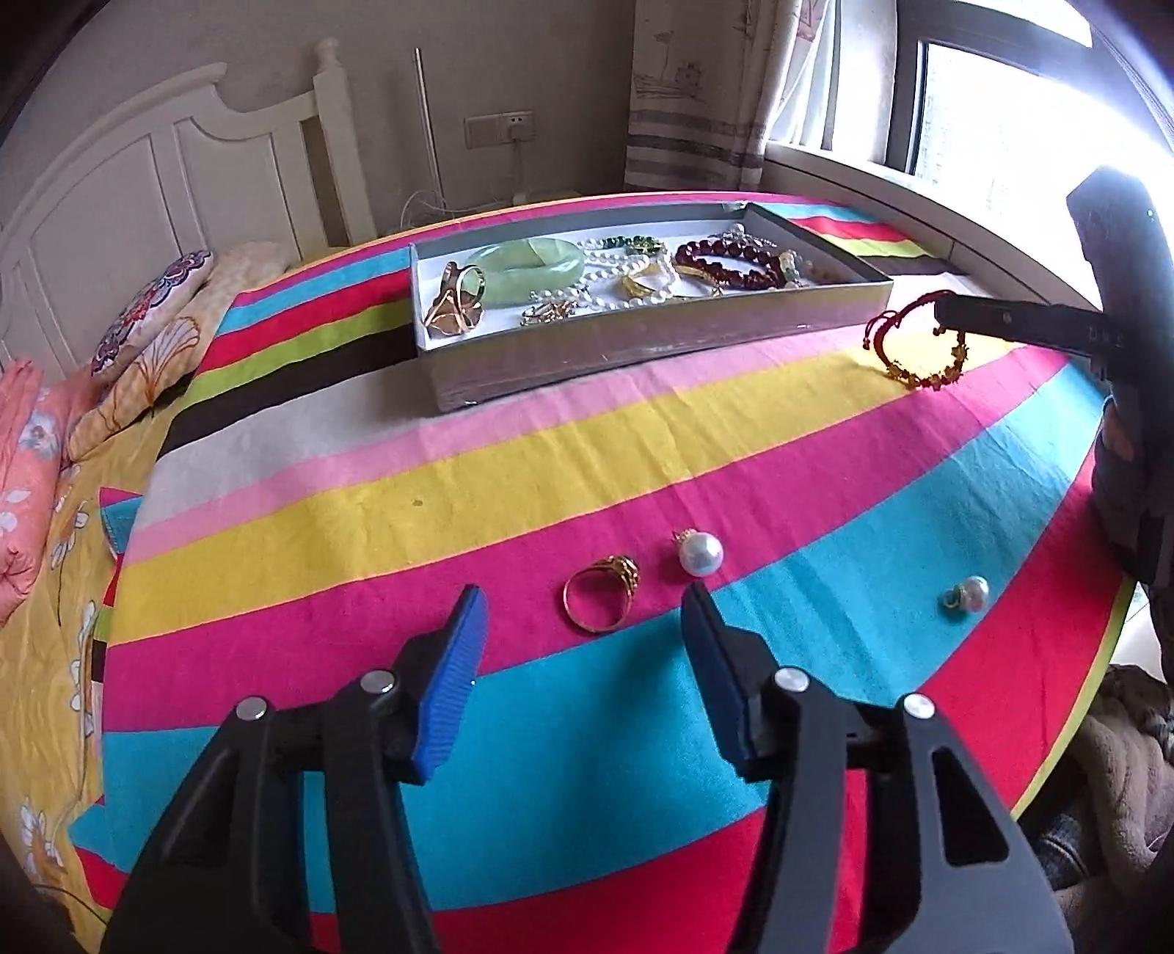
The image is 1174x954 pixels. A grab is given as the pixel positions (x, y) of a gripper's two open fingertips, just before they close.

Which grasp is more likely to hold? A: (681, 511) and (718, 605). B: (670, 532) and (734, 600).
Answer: A

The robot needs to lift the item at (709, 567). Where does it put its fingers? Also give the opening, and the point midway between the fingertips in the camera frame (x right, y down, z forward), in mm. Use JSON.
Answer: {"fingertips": [[653, 567], [740, 554]], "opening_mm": 29, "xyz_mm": [35, 24, 138]}

